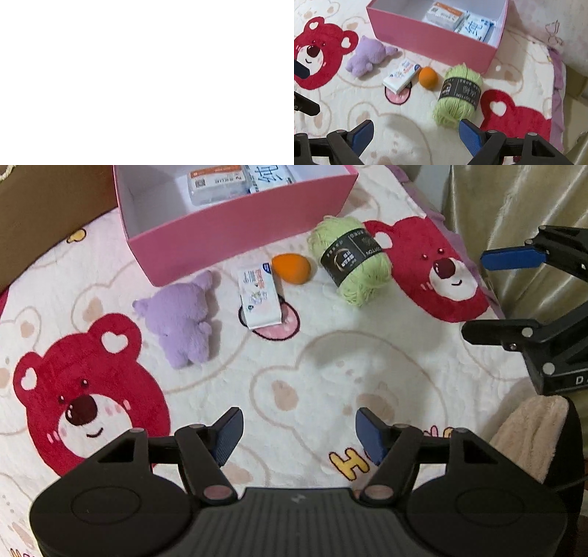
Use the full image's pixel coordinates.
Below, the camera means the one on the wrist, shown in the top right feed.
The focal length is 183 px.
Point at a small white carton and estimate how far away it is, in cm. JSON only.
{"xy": [402, 74], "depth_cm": 40.2}
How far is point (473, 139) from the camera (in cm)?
9.7
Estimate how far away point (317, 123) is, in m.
0.365
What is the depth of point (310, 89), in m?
0.407
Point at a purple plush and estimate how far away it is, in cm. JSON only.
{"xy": [367, 57], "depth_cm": 41.7}
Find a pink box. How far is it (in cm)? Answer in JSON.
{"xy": [429, 37], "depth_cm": 37.1}
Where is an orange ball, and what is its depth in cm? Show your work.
Position in the image: (428, 77)
Edges: (420, 71), (437, 86)
Span in the image = sqrt((437 - 420)**2 + (86 - 71)**2) = 23 px
Real span ~ 4.9 cm
Depth = focal length * real span / span in the image = 183 * 4.9 / 23 = 39.0 cm
